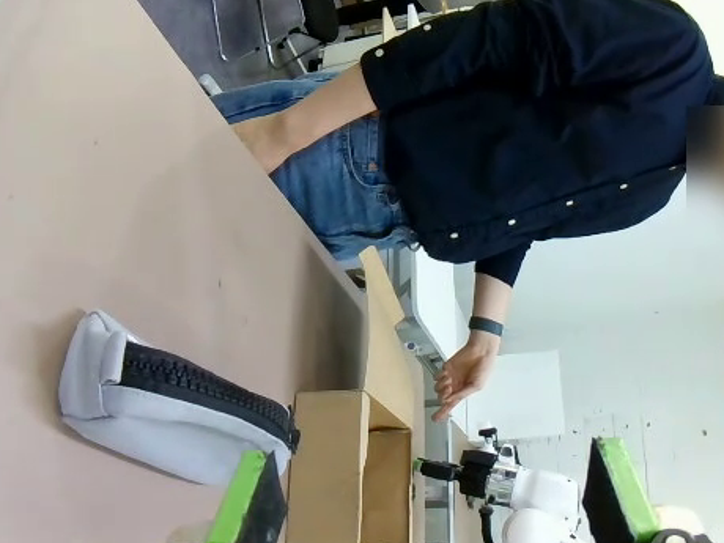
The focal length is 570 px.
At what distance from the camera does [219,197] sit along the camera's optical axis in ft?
1.795

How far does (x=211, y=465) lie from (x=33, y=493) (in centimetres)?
14.8

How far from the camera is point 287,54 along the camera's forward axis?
9.386 feet

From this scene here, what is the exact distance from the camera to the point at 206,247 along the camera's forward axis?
1.700 feet

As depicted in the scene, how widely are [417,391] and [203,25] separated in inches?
71.01

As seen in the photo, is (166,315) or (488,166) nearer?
(166,315)

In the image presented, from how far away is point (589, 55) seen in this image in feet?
2.217

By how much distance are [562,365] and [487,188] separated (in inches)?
117.37

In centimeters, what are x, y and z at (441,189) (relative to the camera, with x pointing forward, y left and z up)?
(82.3, -11.6, 12.0)

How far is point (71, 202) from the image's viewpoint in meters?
0.357

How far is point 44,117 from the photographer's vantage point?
0.333m

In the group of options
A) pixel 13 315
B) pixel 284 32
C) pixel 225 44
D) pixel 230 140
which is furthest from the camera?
pixel 284 32

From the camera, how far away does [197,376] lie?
0.341 meters

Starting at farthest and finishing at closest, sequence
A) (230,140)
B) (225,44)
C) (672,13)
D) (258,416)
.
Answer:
1. (225,44)
2. (672,13)
3. (230,140)
4. (258,416)

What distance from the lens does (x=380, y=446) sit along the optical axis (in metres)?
0.840

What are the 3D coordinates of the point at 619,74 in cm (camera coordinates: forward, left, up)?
(69.0, -34.7, 27.0)

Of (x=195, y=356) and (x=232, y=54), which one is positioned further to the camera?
(x=232, y=54)

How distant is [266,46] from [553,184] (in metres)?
2.339

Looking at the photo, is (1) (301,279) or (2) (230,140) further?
(1) (301,279)

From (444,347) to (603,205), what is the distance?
2.949ft

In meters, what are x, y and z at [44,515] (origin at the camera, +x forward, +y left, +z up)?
(0.293, 0.199, -0.149)

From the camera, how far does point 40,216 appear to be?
32.7cm

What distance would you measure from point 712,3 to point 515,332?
2358 mm
